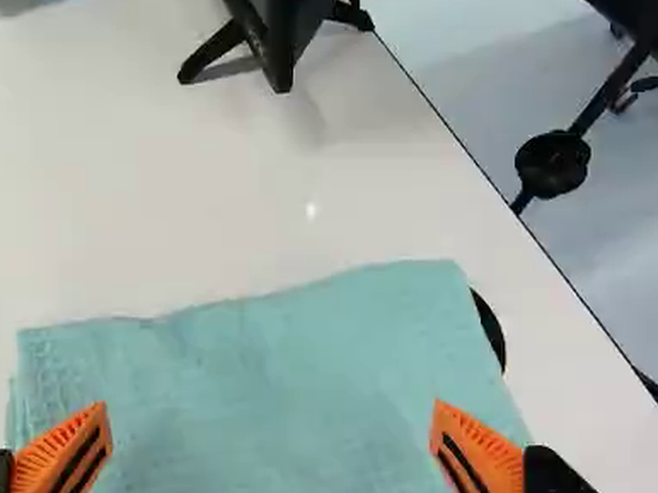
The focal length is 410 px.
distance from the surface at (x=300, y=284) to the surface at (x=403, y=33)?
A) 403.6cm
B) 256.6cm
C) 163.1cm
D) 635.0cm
C
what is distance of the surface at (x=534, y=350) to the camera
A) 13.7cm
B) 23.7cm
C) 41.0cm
B
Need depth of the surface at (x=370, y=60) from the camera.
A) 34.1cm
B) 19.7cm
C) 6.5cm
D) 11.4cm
A
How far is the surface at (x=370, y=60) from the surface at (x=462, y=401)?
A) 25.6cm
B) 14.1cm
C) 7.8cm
A
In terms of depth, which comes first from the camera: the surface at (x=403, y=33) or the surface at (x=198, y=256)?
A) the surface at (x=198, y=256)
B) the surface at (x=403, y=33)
A
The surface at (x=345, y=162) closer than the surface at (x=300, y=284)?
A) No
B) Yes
A
